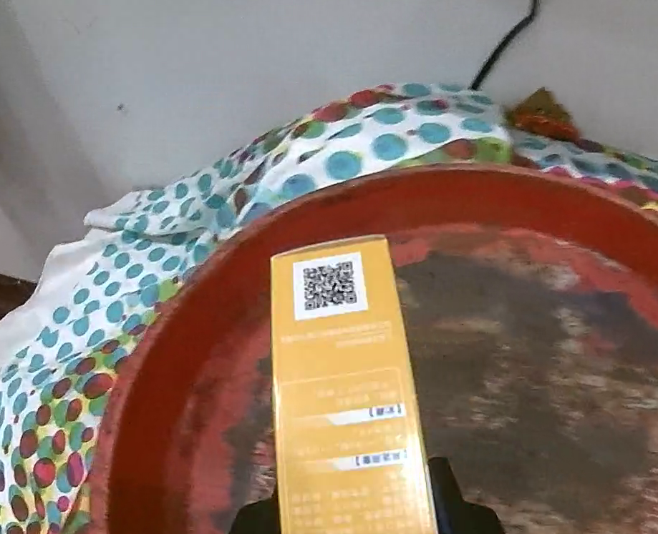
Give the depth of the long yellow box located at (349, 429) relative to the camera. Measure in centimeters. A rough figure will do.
It's roughly 8 centimeters from the lens.
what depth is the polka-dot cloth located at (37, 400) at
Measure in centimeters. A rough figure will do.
It's 32 centimeters away.
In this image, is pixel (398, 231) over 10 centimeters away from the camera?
Yes
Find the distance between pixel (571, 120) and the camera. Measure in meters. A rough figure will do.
Estimated at 0.35 meters.
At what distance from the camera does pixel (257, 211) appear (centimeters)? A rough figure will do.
About 30 centimeters from the camera.
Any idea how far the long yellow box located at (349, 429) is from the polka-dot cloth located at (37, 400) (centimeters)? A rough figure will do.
The distance is about 37 centimeters.
